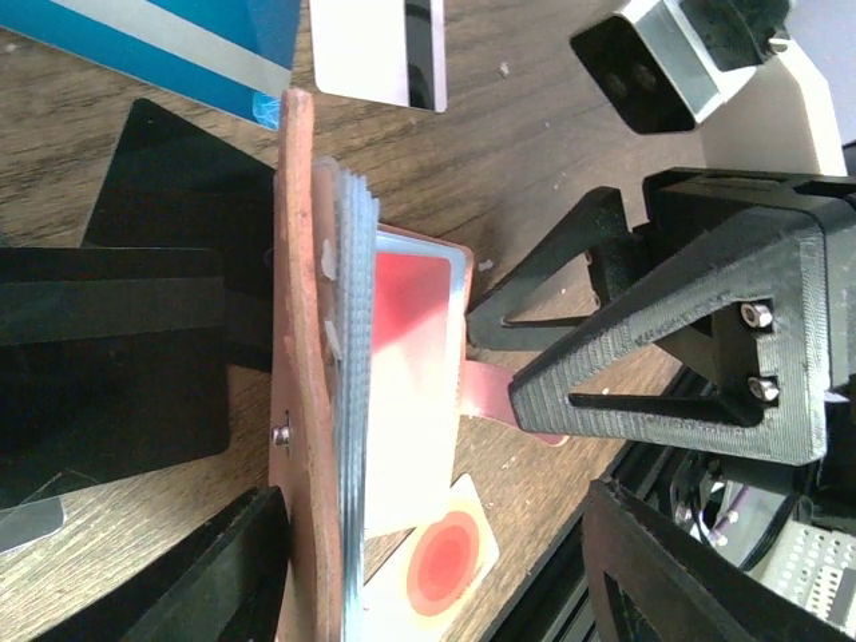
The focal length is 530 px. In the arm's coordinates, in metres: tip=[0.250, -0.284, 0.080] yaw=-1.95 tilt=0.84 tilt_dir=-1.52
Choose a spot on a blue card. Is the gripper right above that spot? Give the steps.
Blue card: pixel (218, 52)
Where the gripper would land: (251, 430)
Gap right in the image ≈ -0.005 m
Gap up in the image ≈ 0.098 m
Image right, in the arm's axes = (cos(yaw), sin(yaw)) = (cos(-1.95), sin(-1.95)) = (-0.370, -0.929)
Image up, in the arm's axes = (-sin(yaw), cos(yaw)) = (0.929, -0.370)
Move = gap right × image right + gap up × image up = -0.005 × (-0.370, -0.929) + 0.098 × (0.929, -0.370) = (0.093, -0.032) m
Goal = tip + move = (0.250, -0.284) + (0.093, -0.032) = (0.343, -0.316) m
Distance to move = √(0.093² + (-0.032)²) = 0.098 m
Lined up (within 0.02 m)? 0.098 ≥ 0.02, so no
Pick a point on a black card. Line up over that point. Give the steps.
Black card: pixel (114, 387)
Where the gripper would land: (251, 430)
Gap right in the image ≈ -0.033 m
Gap up in the image ≈ 0.018 m
Image right, in the arm's axes = (cos(yaw), sin(yaw)) = (cos(-1.95), sin(-1.95)) = (-0.370, -0.929)
Image up, in the arm's axes = (-sin(yaw), cos(yaw)) = (0.929, -0.370)
Move = gap right × image right + gap up × image up = -0.033 × (-0.370, -0.929) + 0.018 × (0.929, -0.370) = (0.029, 0.024) m
Goal = tip + move = (0.250, -0.284) + (0.029, 0.024) = (0.279, -0.260) m
Distance to move = √(0.029² + 0.024²) = 0.038 m
Lined up already (within 0.02 m)? 0.038 ≥ 0.02, so no
